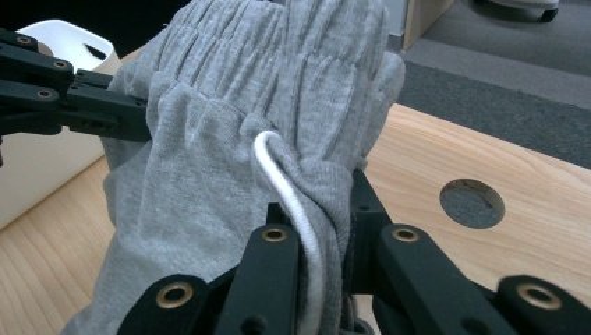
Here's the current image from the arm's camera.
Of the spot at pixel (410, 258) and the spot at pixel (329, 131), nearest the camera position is the spot at pixel (410, 258).
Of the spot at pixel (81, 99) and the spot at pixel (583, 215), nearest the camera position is the spot at pixel (81, 99).
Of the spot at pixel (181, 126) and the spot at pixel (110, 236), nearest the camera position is the spot at pixel (181, 126).
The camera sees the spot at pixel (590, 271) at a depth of 212 mm.
